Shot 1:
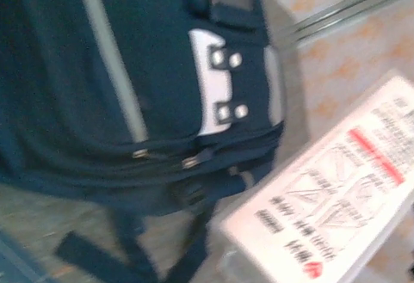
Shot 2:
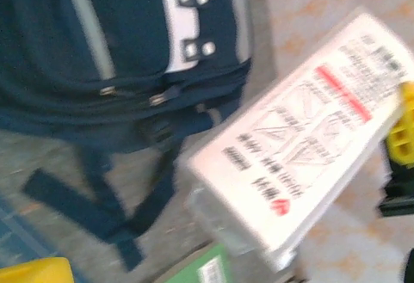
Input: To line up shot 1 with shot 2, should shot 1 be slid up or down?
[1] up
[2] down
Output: [1]
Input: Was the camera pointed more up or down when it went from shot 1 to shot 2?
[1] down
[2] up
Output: [1]
